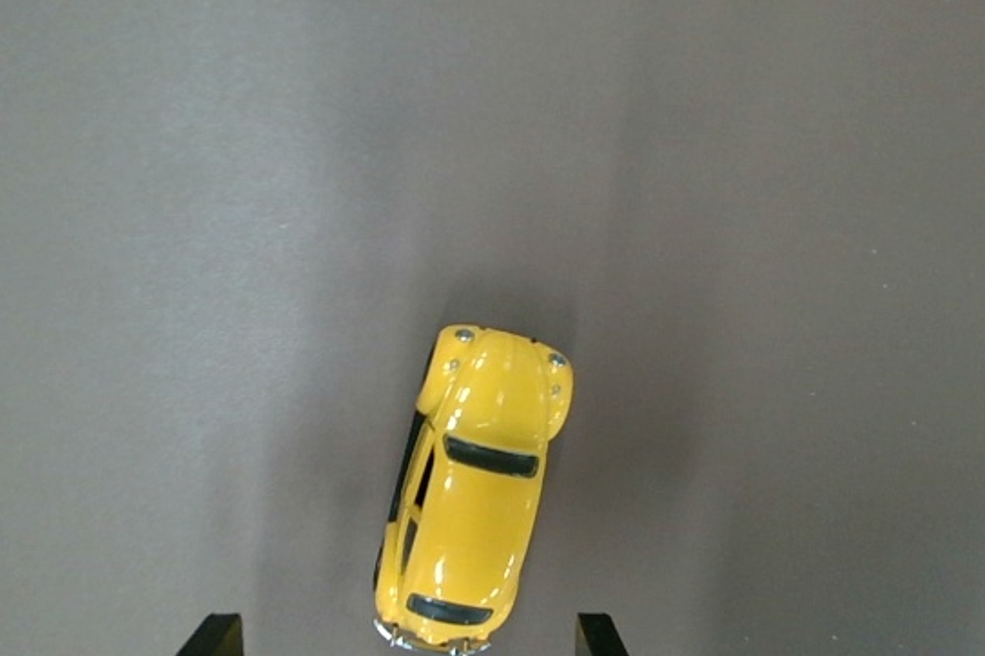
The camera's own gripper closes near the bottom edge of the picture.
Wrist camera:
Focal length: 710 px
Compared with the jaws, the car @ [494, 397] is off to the right.
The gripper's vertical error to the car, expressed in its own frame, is 2.0in up.
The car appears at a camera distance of 8.5in.
